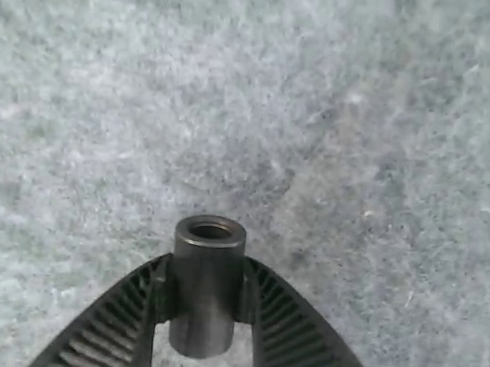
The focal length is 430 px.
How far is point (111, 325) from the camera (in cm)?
9.6
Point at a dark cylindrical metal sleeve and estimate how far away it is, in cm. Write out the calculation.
Pixel: (209, 241)
Edge pixels: (197, 358), (211, 215)
Span in pixels = sqrt((211 - 197)^2 + (358 - 215)^2) = 144 px
Actual span ≈ 3.9 cm
Depth = focal length * actual span / span in pixels = 430 * 3.9 / 144 = 11.6 cm
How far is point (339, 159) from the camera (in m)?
0.131
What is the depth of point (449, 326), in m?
0.144
